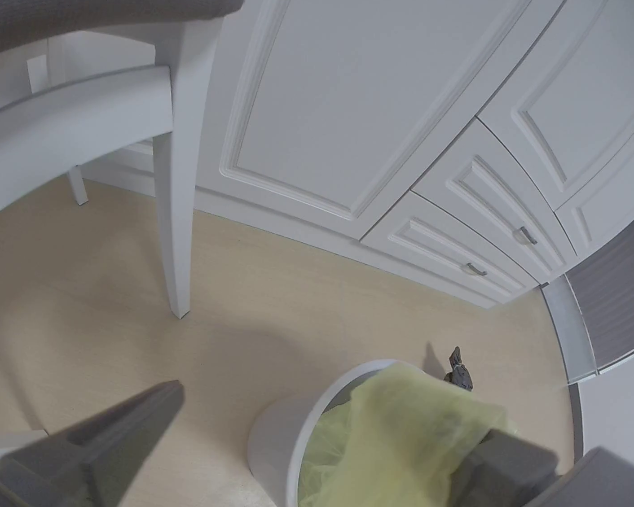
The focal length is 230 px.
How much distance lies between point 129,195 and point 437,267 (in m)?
0.851

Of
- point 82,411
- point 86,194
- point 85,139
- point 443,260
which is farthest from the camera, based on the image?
point 443,260

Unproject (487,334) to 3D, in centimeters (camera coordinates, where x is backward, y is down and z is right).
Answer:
(-83.2, 31.5, 71.9)

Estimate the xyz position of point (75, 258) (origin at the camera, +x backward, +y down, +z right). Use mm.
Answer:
(-303, 1, -463)

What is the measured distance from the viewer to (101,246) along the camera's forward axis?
0.345 m

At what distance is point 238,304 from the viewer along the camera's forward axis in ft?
1.415

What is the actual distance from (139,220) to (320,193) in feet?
1.311

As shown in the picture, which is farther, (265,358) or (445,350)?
(445,350)

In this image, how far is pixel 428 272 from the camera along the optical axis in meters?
0.698

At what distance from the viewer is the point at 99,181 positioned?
0.403 metres

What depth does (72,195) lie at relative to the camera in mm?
358

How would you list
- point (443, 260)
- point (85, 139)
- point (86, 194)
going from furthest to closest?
point (443, 260) → point (86, 194) → point (85, 139)

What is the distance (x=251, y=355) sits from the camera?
1.269 ft

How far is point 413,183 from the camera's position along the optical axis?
17.39 inches

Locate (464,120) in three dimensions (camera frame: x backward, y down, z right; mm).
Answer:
(-332, -222, 251)

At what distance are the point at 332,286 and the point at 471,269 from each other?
45.6 cm

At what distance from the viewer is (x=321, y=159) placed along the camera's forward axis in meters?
0.407

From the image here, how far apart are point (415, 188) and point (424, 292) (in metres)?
0.424

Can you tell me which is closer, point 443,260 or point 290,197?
point 290,197

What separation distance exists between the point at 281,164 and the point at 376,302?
0.421 metres

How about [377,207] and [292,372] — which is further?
[377,207]

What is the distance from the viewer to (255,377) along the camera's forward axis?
0.368 m

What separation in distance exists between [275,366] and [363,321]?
0.256 meters
